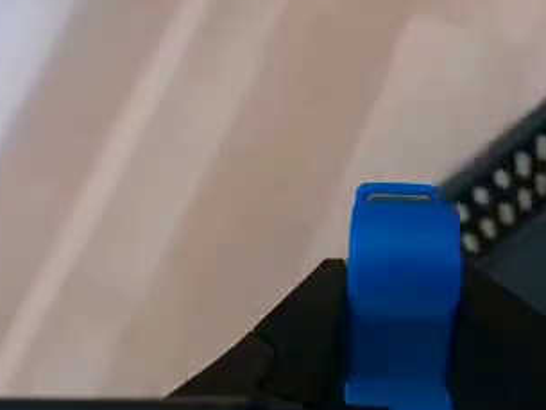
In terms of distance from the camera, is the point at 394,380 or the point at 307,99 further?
the point at 307,99

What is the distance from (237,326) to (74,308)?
63mm

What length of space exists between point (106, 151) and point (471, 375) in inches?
7.32

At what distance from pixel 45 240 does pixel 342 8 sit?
0.145m

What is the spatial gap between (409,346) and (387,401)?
0.040 feet

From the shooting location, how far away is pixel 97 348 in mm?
214

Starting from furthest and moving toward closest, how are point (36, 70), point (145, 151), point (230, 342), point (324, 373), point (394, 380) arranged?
point (36, 70), point (145, 151), point (230, 342), point (394, 380), point (324, 373)

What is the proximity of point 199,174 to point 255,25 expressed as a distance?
0.063 metres

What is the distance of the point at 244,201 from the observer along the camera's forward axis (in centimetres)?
21.1

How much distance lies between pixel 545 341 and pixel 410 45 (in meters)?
0.157

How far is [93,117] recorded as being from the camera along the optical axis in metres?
0.240

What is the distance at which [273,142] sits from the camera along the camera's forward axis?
0.213 m

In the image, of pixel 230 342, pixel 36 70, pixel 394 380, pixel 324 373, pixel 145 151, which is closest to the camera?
pixel 324 373

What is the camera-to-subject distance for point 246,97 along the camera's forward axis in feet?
0.727

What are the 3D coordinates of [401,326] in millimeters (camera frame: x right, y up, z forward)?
(20, -18, 87)

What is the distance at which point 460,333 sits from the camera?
0.273ft

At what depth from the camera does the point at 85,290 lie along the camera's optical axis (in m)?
0.221

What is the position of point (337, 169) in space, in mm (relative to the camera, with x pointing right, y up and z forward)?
(23, 13, 203)

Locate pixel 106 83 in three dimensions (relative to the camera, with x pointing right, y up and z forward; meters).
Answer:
(-0.067, 0.050, 0.243)

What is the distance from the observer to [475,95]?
0.194m

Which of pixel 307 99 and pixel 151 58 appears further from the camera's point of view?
pixel 151 58

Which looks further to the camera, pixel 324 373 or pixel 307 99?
pixel 307 99

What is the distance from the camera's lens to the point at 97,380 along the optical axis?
0.211 metres
